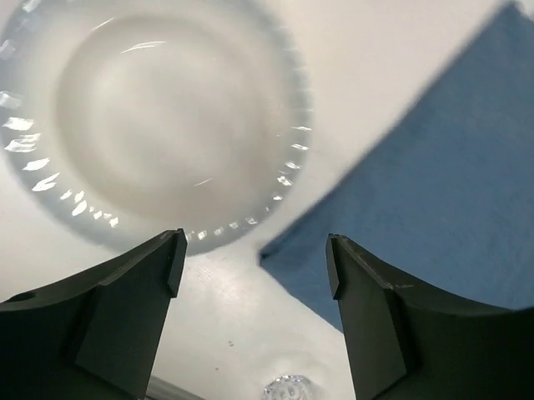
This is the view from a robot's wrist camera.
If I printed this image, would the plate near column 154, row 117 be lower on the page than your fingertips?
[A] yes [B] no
B
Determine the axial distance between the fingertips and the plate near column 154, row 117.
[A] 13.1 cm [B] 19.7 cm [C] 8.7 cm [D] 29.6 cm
A
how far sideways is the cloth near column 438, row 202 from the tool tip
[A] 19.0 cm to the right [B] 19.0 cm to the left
A
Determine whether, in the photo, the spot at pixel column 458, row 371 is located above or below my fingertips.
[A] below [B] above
A
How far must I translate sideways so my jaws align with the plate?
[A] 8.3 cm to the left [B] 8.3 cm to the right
A
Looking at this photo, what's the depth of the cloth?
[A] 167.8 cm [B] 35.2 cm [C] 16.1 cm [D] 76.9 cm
B
